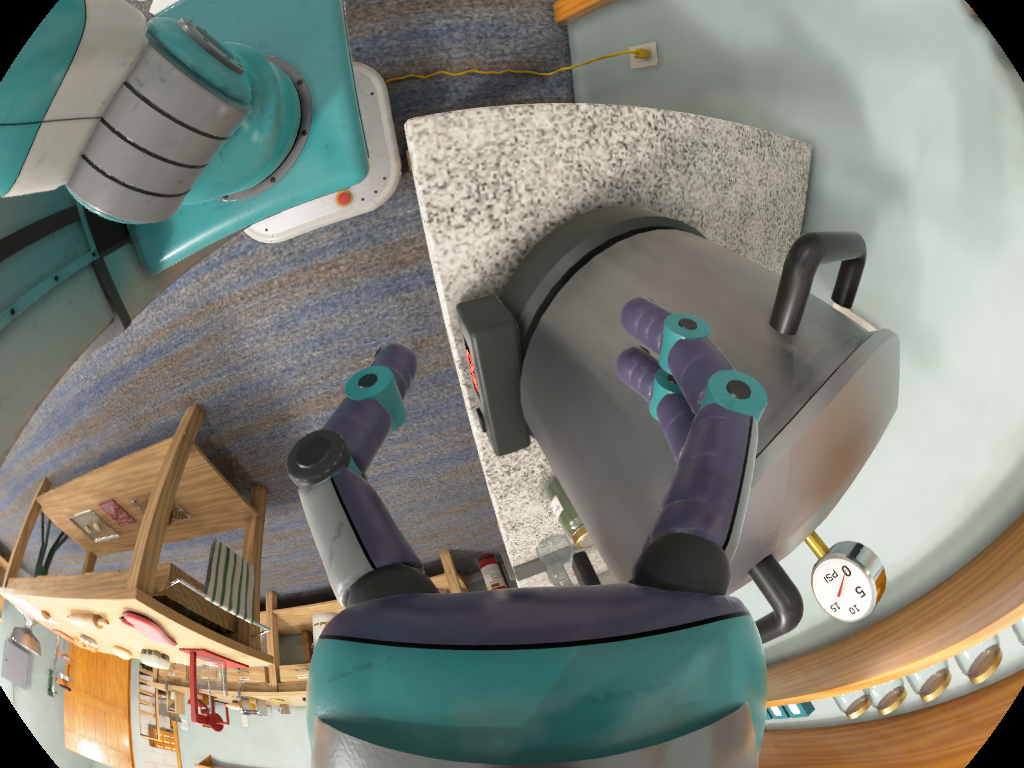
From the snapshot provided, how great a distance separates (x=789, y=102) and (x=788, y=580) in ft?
2.457

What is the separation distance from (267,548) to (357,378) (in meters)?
2.501

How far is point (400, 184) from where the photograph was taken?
3.263 feet

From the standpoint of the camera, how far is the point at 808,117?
1.133 ft

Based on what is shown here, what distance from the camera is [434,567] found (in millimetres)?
2482

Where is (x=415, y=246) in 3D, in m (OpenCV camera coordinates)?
(-0.332, -0.473, 1.139)

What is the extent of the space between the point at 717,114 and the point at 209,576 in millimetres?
1916

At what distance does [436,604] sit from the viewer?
0.140ft

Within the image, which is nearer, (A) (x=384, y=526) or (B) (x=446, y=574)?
(A) (x=384, y=526)

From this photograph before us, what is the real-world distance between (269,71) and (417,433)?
158.6 centimetres

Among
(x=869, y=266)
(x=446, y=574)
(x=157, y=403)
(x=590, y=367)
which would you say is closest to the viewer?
(x=590, y=367)

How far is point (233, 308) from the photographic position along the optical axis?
0.995 m

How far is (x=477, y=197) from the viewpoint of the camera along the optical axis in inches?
11.80

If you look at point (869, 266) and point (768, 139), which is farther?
point (869, 266)

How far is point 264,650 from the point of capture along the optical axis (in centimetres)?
183.0

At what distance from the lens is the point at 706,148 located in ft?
1.083

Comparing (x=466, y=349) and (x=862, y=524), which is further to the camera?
(x=862, y=524)

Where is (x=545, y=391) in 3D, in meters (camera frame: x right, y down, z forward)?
(0.027, 0.006, 0.290)

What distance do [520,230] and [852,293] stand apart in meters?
0.297

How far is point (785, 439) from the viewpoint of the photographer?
0.124 metres

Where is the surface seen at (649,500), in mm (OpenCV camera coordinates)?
(76, 65, 182)

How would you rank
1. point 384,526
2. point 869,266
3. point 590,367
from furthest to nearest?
point 869,266 → point 590,367 → point 384,526

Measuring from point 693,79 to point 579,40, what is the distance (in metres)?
0.543
